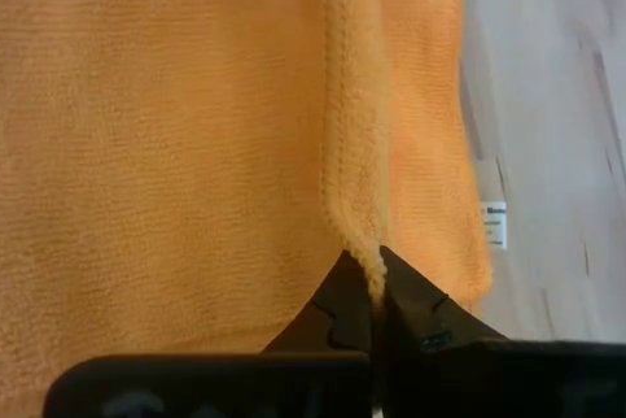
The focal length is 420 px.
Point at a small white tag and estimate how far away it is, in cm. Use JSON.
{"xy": [493, 209], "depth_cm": 18.7}
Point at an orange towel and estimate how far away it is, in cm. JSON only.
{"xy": [158, 103], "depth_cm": 13.2}
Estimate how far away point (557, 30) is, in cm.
22.3
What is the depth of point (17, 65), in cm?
11.9
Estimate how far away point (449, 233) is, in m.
0.167
